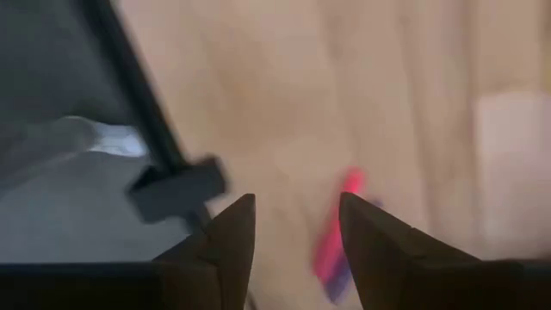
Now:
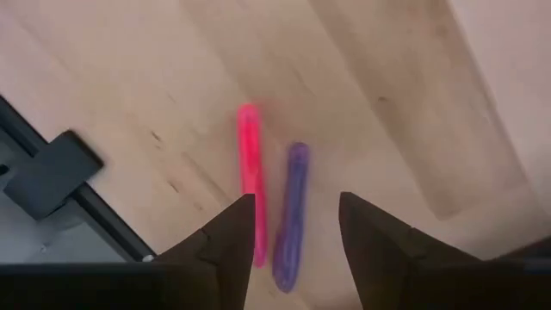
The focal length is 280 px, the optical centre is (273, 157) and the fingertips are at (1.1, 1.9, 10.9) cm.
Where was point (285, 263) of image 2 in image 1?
[342, 282]
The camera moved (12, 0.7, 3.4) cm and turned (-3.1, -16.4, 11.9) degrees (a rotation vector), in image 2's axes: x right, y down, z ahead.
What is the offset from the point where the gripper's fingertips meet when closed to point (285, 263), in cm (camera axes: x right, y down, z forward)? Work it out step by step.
In image 1: (342, 282)
Lens distortion: small
Corrected for the turn = (342, 282) rotated by (3.1, 16.4, -11.9) degrees = (460, 252)
Shift in x = 460 - 285 = 175 px
Pixels from centre = 460 - 273 = 187 px
Depth = (focal length * move right - pixels from centre * move ahead) / shift = (280 * 12 - 187 * 3.4) / 175 = (3360 - 635.8) / 175 = 2724.2 / 175 = 15.6 cm
Right of the camera = (x - centre x) * depth / focal length = (285 - 273) * 15.6 / 280 = 0.7 cm
Down from the camera = (y - centre y) * depth / focal length = (263 - 157) * 15.6 / 280 = 5.9 cm
Offset = (right, down, depth) - fingertips = (0.7, 5.9, 15.6) - (1.1, 1.9, 10.9) = (-0.4, 4.0, 4.7) cm
Between the fingers? no
